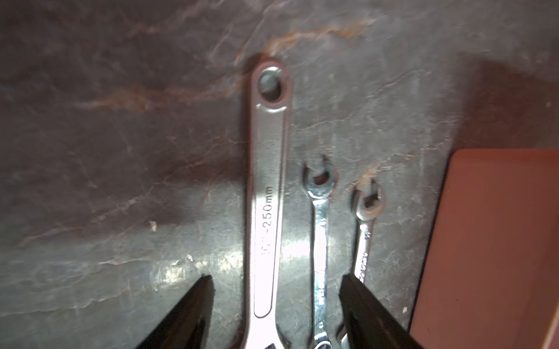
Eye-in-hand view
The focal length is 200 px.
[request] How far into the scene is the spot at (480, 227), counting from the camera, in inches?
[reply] 6.0 inches
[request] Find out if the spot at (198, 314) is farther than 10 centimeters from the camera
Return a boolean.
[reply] False
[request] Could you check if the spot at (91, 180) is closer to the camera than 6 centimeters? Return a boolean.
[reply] False
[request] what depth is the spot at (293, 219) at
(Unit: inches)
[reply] 5.8 inches
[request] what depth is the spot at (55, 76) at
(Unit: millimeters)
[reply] 89 millimeters
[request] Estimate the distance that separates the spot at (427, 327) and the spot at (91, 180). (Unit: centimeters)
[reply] 29.7 centimeters
